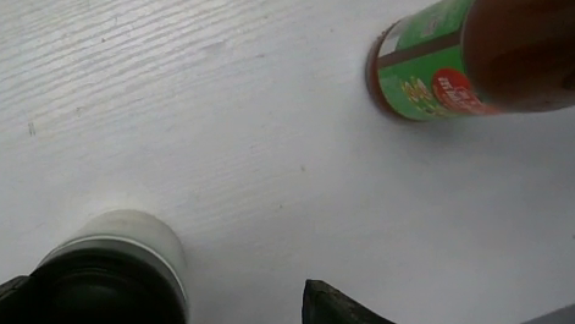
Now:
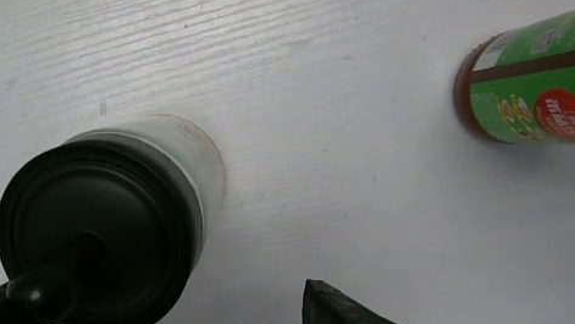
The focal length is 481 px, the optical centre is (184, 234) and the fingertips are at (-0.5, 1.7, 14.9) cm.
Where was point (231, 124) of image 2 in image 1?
[159, 130]
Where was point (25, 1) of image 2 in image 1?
out of view
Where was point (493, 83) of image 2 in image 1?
[396, 67]
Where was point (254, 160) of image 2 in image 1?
[187, 163]
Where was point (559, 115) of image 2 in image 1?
[451, 91]
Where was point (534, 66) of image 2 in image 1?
[425, 48]
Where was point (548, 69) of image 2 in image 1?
[437, 49]
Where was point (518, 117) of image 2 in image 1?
[420, 97]
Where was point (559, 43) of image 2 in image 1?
[442, 25]
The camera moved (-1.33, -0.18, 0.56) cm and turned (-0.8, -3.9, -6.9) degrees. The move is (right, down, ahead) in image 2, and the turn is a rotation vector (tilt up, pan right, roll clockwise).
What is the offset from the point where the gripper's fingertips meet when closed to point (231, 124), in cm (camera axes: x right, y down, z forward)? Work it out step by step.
In image 1: (159, 130)
Lens distortion: small
With the camera's turn undone = (159, 130) rotated by (0.8, 3.9, 6.9) degrees = (205, 123)
Shift in x = 205 - 231 = -26 px
Pixels from centre = 205 - 184 = 21 px
Depth = (focal length * move right - pixels from centre * move ahead) / shift = (481 * (-1.33) - 21 * 0.56) / (-26) = (-639.73 - 11.76) / (-26) = -651.49 / (-26) = 25.1 cm
Right of the camera = (x - centre x) * depth / focal length = (231 - 184) * 25.1 / 481 = 2.5 cm
Down from the camera = (y - centre y) * depth / focal length = (124 - 234) * 25.1 / 481 = -5.7 cm
Offset = (right, down, depth) - fingertips = (2.5, -5.7, 25.1) - (-0.5, 1.7, 14.9) = (3.0, -7.4, 10.2) cm
Is that point where the fingertips would close? no
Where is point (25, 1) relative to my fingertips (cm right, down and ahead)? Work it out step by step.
In image 1: out of view, so can't triangulate
Depth ~ 23.5 cm
Right of the camera ~ -7.9 cm
Down from the camera ~ -11.5 cm
Offset = (right, down, depth) - fingertips = (-7.9, -11.5, 23.5) - (-0.5, 1.7, 14.9) = (-7.4, -13.2, 8.6) cm
Is that point where the fingertips would close? no
